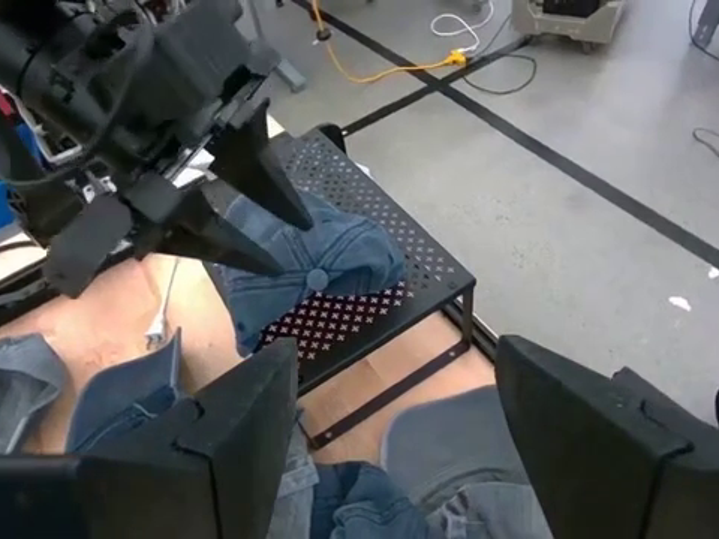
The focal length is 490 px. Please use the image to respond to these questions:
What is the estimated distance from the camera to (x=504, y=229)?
174.7 cm

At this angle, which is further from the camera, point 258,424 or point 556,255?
point 556,255

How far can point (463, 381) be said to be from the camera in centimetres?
54.8

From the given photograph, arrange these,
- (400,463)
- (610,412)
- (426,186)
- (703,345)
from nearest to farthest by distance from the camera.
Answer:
(610,412) < (400,463) < (703,345) < (426,186)

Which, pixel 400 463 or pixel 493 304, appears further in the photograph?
pixel 493 304

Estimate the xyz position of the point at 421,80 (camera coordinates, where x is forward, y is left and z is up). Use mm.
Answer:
(2422, -310, 945)

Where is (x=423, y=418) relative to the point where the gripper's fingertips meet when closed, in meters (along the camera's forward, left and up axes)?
(0.407, -0.060, -0.140)

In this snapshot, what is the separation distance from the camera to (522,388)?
0.093m

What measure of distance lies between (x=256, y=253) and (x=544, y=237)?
1.597m

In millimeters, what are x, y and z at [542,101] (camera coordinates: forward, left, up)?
(2188, -824, 757)

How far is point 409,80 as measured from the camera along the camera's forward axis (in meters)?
2.433

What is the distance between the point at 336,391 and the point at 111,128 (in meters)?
0.403

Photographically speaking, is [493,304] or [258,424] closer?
[258,424]

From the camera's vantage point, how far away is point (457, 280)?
18.57 inches

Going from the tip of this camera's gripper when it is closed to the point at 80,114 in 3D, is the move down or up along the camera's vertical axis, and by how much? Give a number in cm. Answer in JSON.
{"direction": "up", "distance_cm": 9.5}

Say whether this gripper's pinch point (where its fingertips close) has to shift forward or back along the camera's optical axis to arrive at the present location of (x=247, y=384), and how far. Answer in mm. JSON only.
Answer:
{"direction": "back", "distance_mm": 30}

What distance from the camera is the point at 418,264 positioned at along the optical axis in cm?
48.9

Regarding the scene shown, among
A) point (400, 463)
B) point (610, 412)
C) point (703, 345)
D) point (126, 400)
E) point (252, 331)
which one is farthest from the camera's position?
point (703, 345)

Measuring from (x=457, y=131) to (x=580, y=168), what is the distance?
536 mm

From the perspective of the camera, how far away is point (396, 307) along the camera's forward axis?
462 mm

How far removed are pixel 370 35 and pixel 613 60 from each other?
1.279 meters

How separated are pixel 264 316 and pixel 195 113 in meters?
0.192

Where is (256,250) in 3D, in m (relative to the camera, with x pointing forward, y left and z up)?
(0.275, 0.059, 0.011)

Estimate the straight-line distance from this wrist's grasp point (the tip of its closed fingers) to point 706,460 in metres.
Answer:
0.062

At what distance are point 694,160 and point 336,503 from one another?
1.990 m

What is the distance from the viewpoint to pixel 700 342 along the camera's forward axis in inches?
54.94

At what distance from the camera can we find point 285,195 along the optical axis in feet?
0.974
